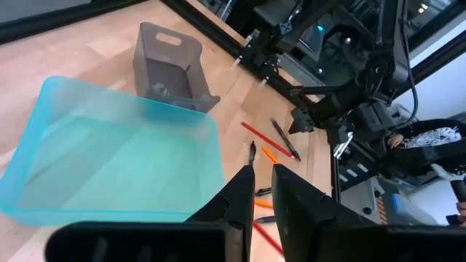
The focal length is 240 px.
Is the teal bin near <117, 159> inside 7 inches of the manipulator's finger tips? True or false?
False.
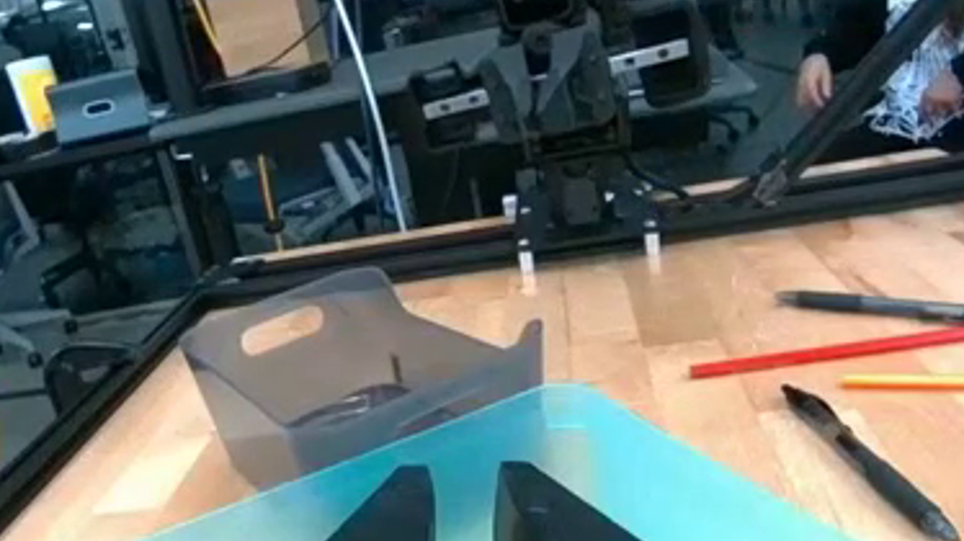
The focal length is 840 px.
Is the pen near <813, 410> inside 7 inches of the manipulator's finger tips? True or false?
False.
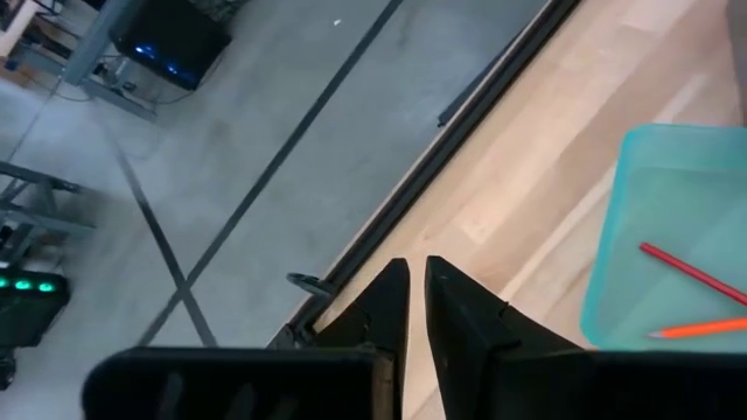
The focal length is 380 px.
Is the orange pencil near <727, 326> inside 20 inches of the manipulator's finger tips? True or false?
True.
